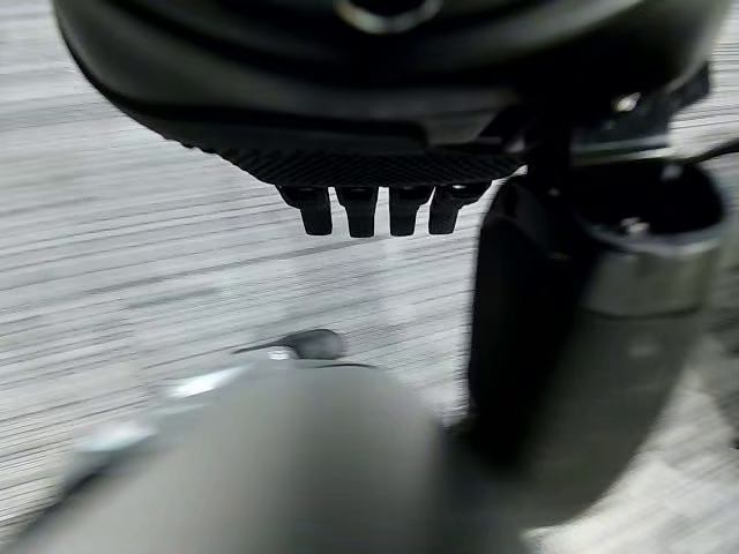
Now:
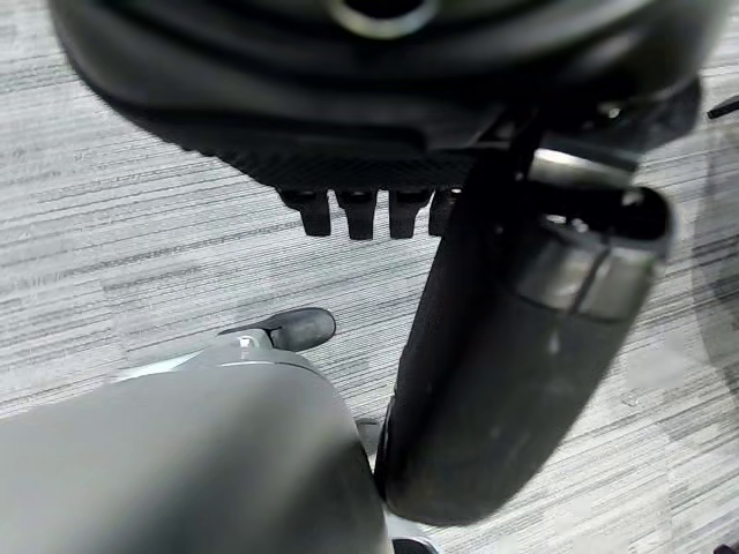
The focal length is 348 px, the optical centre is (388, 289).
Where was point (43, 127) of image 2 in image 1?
[79, 156]
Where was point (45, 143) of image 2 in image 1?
[80, 170]
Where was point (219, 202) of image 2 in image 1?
[242, 229]
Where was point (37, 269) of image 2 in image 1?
[62, 288]
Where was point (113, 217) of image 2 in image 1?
[140, 241]
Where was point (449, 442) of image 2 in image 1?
on the gripper
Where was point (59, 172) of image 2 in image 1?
[91, 197]
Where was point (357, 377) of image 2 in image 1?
hidden
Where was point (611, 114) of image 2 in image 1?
on the gripper
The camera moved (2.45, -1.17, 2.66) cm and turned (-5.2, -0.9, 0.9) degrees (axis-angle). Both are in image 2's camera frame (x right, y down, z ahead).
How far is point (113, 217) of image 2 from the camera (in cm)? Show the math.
Match in image 1: (140, 241)
Lens distortion: small
Without the rotation = (140, 241) rotated by (5.2, 0.9, -0.9) degrees = (143, 213)
Parallax in x = 143 - 113 = 30 px
Pixels from centre = 143 - 388 = -245 px
Depth = (focal length · move right - pixels from centre · move ahead) / parallax = (348 · 2.45 - (-245) · 2.66) / 30 = (852.6 - (-651.7)) / 30 = 1504.3 / 30 = 50.1 cm
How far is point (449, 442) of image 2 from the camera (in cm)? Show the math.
Match in image 1: it moves with the camera, so can't triangulate
Depth ≈ 6.6 cm
